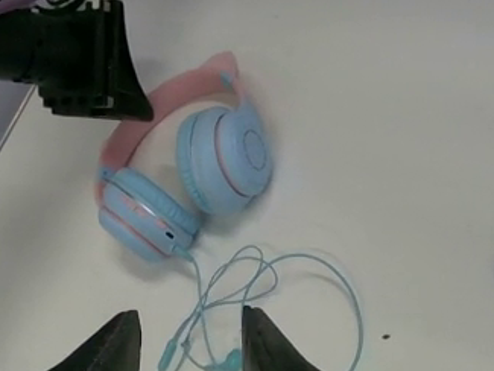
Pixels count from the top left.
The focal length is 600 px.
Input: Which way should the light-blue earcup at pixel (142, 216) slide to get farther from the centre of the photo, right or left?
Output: left
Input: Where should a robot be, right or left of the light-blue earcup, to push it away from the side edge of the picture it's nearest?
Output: left
